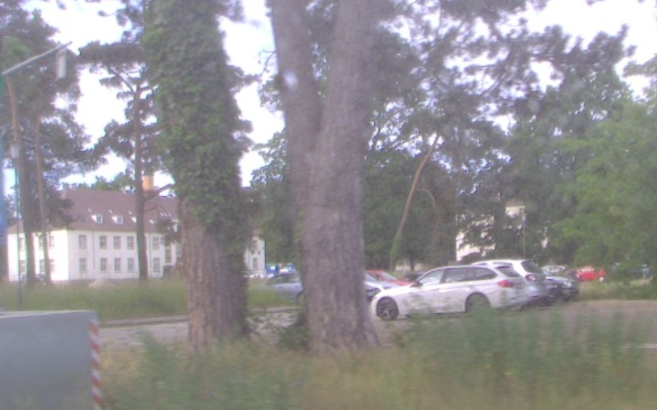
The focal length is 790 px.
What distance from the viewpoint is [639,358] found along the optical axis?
21.4 feet

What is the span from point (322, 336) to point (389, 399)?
2.83 metres

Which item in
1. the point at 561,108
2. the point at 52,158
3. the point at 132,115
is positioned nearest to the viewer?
the point at 561,108

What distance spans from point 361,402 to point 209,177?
11.8 feet

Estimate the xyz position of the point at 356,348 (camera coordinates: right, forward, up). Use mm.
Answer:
(318, 8760, -1544)

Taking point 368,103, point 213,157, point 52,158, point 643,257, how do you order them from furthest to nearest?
point 52,158
point 643,257
point 368,103
point 213,157

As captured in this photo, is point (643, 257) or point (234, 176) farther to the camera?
point (643, 257)

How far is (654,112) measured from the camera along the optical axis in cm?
2589

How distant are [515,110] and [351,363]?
29.0 ft

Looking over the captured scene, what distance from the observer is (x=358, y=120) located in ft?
30.9

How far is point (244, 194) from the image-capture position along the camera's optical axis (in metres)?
9.24

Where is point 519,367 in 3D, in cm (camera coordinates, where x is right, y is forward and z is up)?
(152, 617, -124)

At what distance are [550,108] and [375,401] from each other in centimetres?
977

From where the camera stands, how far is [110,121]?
132 ft

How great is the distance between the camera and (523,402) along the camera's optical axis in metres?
5.85

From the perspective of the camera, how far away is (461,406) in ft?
18.7

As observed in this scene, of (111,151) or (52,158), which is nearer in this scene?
(111,151)

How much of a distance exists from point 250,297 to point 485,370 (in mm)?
3682

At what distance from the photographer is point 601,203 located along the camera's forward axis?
99.4 ft

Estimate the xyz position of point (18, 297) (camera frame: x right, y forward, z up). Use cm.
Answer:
(-963, 2517, -280)

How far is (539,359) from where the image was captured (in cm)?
608

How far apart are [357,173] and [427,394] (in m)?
3.81

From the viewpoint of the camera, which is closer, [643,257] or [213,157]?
[213,157]
